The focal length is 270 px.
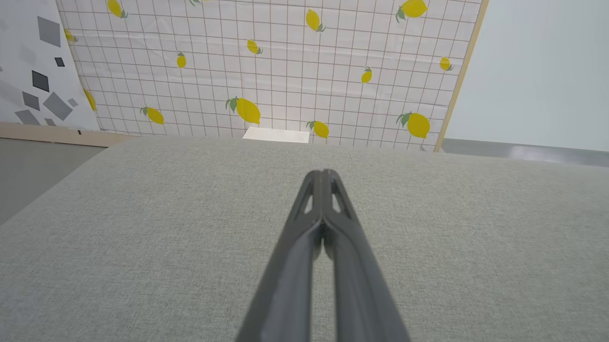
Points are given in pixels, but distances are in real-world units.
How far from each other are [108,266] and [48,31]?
1002 mm

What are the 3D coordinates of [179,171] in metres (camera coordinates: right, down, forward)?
(-0.160, -0.001, 0.349)

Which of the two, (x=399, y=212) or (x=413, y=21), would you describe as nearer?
(x=399, y=212)

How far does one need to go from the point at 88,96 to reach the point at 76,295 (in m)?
0.992

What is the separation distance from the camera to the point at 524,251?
25.0 centimetres

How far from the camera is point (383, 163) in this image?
1.262 feet

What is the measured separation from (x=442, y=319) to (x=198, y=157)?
0.337m

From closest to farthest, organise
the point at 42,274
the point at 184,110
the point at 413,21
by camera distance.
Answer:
the point at 42,274
the point at 413,21
the point at 184,110

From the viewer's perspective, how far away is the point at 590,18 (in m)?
0.809

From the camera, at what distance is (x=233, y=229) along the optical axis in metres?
0.264

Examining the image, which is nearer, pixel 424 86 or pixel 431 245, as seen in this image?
pixel 431 245

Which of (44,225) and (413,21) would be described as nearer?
(44,225)

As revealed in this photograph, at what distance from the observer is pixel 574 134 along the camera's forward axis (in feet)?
3.404

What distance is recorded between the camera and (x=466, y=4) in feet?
2.286

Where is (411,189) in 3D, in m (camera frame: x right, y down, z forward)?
(0.132, 0.022, 0.328)

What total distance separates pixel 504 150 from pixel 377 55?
0.742 meters

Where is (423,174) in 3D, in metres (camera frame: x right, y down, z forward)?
(0.162, 0.005, 0.363)

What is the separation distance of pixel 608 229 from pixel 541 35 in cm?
91.6

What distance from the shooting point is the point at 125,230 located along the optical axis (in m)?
0.262

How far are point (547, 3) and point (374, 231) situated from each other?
1.090 meters

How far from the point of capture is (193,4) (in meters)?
0.742

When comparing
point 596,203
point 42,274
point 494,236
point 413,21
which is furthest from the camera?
point 413,21

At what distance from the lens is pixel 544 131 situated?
104.1 cm
